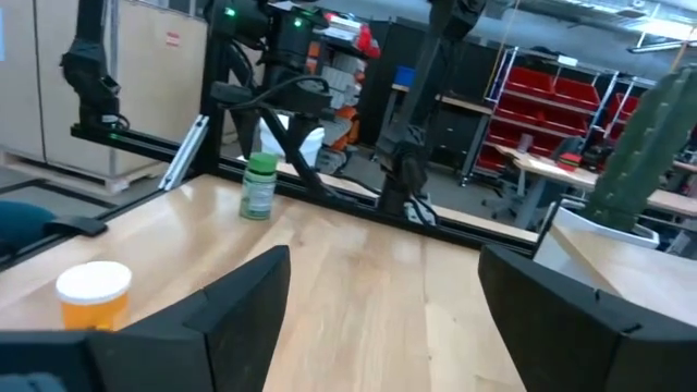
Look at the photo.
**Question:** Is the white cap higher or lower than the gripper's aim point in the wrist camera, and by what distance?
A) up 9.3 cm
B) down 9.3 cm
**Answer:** B

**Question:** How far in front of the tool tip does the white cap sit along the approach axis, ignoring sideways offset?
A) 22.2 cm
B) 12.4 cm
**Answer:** B

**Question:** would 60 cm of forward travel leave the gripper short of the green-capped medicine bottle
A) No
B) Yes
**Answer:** A

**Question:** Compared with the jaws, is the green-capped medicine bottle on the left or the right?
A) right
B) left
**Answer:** B

